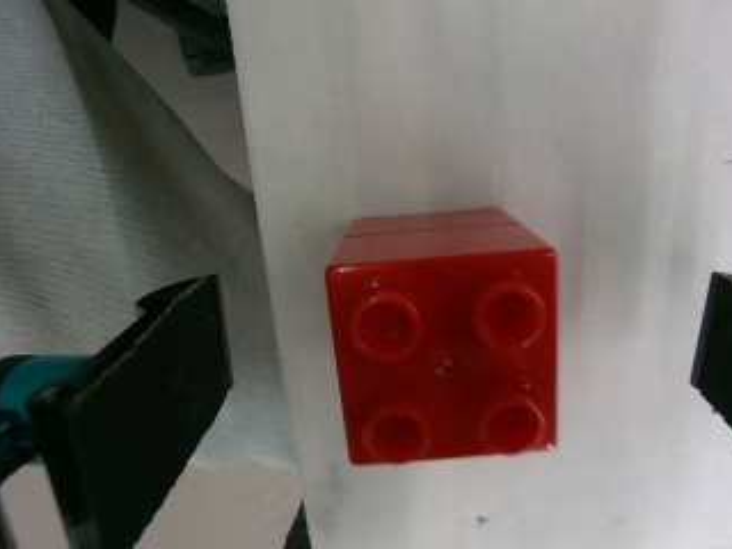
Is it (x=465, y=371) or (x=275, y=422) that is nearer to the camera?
(x=465, y=371)

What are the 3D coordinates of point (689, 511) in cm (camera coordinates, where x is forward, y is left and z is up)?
(11.8, -8.2, -6.0)

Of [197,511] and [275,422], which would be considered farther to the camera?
[197,511]

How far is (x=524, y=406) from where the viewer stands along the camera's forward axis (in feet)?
0.21

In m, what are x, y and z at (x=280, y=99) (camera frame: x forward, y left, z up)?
(0.095, 0.016, 0.033)

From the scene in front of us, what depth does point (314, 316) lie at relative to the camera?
4.20 inches

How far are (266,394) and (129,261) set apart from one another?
7.5 cm

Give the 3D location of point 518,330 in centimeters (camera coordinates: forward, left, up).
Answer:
(6.4, -2.0, -0.7)

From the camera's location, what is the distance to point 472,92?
0.306 feet

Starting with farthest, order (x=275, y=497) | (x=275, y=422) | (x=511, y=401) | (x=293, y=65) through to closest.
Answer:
1. (x=275, y=497)
2. (x=275, y=422)
3. (x=293, y=65)
4. (x=511, y=401)

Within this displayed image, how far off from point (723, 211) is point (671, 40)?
0.04 m

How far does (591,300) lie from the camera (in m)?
0.10

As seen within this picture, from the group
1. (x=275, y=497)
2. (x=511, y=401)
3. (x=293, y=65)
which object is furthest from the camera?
(x=275, y=497)

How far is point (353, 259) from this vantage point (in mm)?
68

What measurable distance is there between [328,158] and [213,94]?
1.977 feet

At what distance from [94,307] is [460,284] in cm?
16.4

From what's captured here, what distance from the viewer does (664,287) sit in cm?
10.3

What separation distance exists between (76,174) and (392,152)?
0.14 m

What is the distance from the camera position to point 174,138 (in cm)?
21.7

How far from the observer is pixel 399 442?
69 mm

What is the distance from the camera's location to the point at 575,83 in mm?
92

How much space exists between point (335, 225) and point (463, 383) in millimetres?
46

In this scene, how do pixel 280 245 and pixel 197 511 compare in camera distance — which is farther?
pixel 197 511
